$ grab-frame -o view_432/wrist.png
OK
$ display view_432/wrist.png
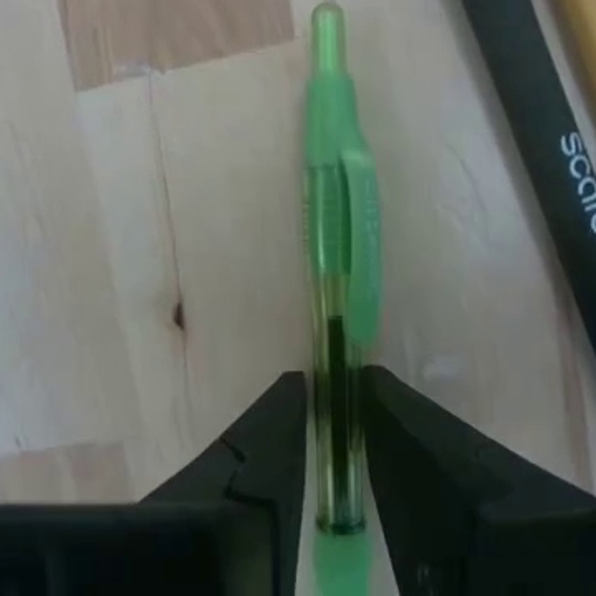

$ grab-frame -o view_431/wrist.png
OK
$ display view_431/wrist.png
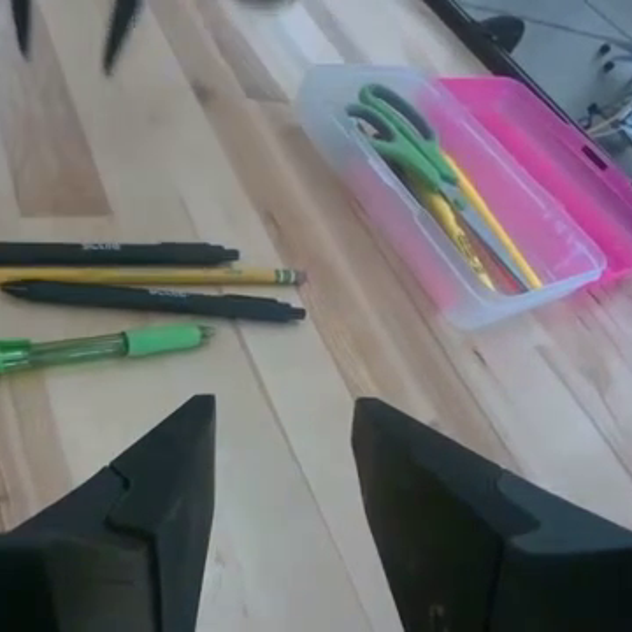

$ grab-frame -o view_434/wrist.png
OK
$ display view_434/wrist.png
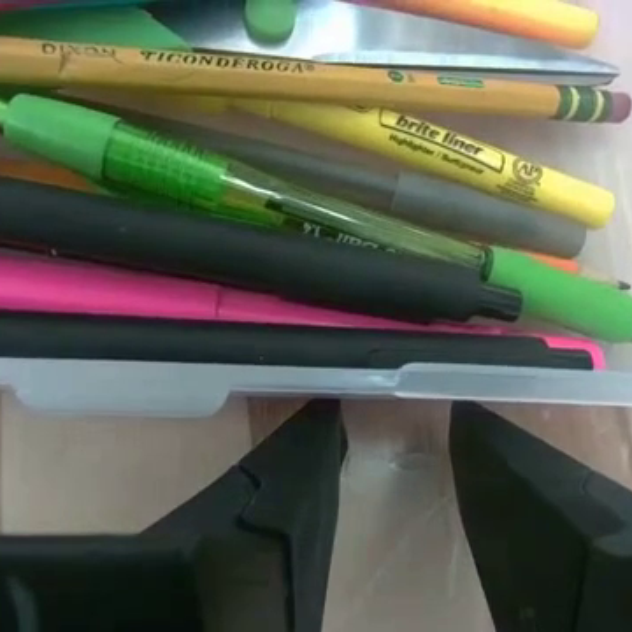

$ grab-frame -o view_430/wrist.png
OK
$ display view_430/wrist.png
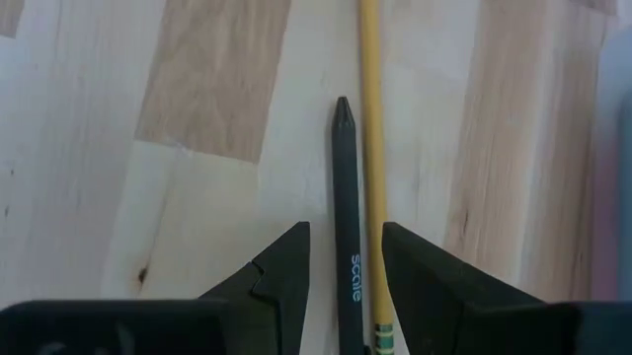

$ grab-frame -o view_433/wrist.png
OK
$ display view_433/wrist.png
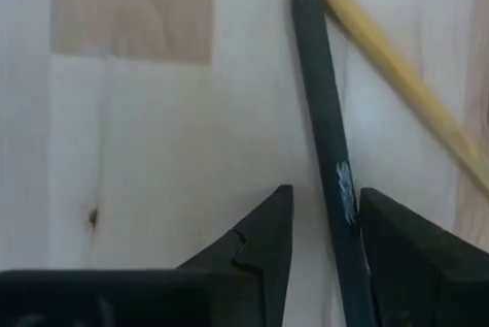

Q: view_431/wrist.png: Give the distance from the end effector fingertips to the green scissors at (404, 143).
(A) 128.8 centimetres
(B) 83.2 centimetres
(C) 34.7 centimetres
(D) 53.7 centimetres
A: C
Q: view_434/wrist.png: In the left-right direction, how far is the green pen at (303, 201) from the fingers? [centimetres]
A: 1.7 centimetres left
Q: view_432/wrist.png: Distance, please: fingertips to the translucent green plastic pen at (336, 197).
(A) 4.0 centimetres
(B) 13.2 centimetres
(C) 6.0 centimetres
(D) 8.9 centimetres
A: A
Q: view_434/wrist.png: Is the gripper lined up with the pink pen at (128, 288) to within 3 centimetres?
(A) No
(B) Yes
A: A
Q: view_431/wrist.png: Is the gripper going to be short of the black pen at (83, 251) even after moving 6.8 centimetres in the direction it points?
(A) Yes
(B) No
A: A
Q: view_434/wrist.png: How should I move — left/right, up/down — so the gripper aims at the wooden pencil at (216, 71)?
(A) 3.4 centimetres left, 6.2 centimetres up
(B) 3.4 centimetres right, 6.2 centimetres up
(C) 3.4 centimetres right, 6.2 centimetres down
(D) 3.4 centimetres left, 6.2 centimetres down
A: A
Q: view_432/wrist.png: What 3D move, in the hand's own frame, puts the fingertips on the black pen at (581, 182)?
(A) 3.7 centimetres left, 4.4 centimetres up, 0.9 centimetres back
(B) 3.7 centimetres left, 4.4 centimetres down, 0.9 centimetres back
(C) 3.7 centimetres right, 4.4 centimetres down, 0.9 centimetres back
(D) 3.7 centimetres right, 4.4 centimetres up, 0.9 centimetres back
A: D
